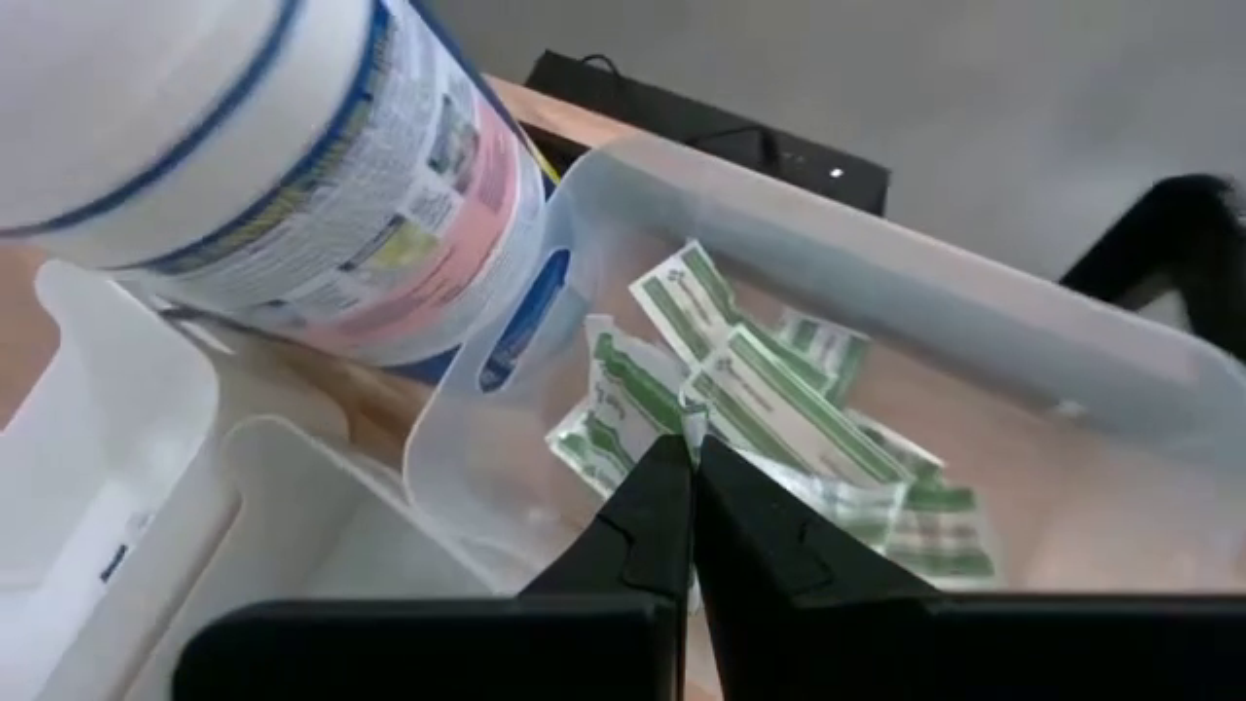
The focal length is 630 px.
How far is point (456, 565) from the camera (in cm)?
26.0
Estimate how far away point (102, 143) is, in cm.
10.6
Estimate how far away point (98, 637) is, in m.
0.218
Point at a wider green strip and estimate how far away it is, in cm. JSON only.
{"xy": [810, 405], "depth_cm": 21.9}
